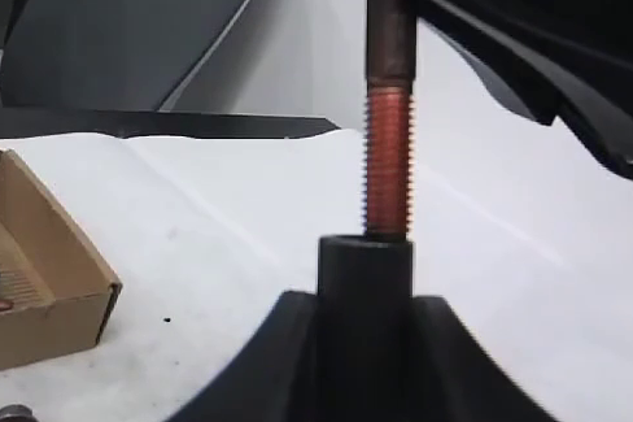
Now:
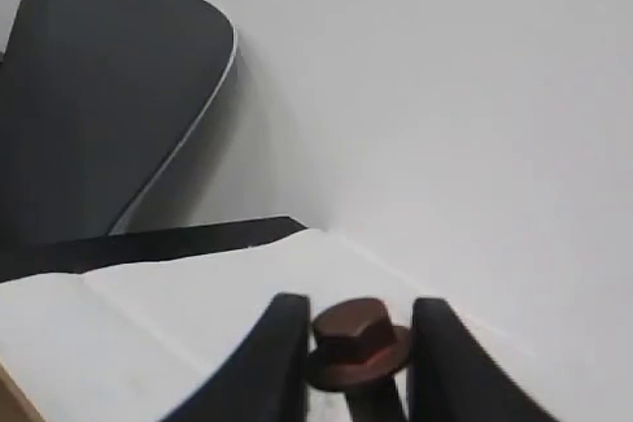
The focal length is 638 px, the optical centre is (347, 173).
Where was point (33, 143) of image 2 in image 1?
[78, 30]
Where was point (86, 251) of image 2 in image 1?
[128, 120]
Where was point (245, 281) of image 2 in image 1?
[282, 164]
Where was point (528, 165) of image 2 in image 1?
hidden
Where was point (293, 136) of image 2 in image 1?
[336, 35]
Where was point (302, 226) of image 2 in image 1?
[337, 127]
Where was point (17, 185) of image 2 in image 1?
[62, 71]
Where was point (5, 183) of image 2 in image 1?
[50, 69]
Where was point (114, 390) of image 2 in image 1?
[154, 235]
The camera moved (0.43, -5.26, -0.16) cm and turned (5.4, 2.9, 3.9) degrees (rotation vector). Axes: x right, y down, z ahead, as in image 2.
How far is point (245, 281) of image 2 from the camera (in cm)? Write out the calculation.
Match in image 1: (282, 164)
Lens distortion: small
With the camera's turn undone = (282, 164) rotated by (-5.4, -2.9, -3.9) degrees = (250, 230)
Shift in y = 230 - 281 = -51 px
Pixels from centre = 230 - 173 = 57 px
Depth = (focal length · move down - pixels from centre · move ahead) / shift = (638 · (-5.26) - 57 · (-0.16)) / (-51) = (-3355.88 - (-9.12)) / (-51) = -3346.76 / (-51) = 65.6 cm
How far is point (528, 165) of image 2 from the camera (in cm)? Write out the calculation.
Match in image 1: hidden, so can't triangulate
Depth by eye ≈ 72.4 cm
